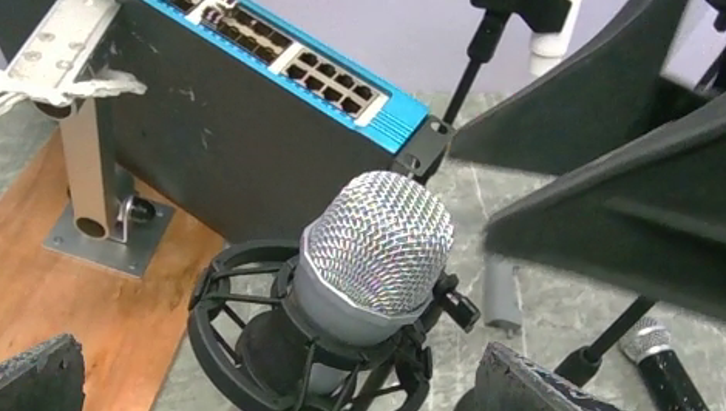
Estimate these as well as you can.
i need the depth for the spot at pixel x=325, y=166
Depth: 18.0 inches.

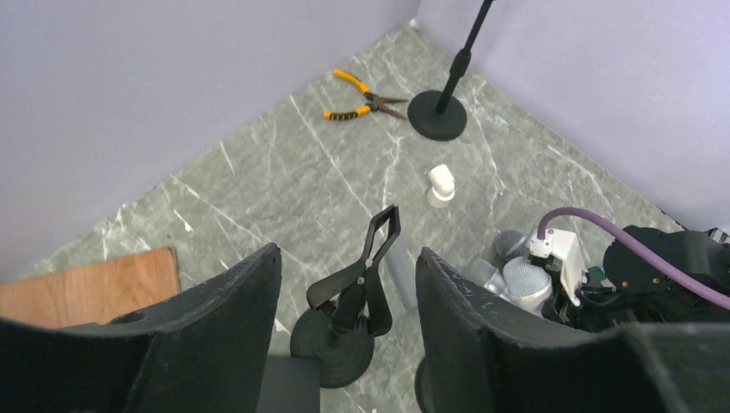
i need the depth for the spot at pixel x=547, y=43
Depth: 25.9 inches.

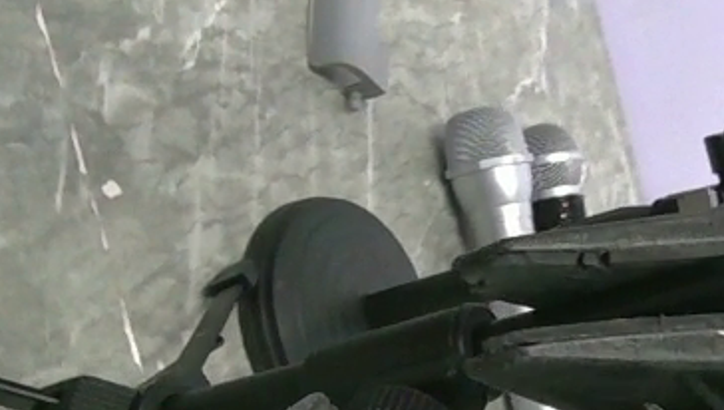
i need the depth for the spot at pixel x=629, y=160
Depth: 30.7 inches.

